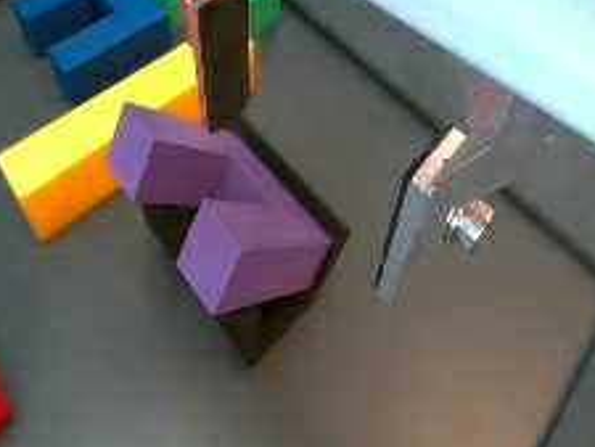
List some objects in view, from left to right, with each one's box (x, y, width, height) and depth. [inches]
1. purple block: [108, 103, 122, 103], 8.6 in
2. purple block: [177, 201, 154, 114], 7.4 in

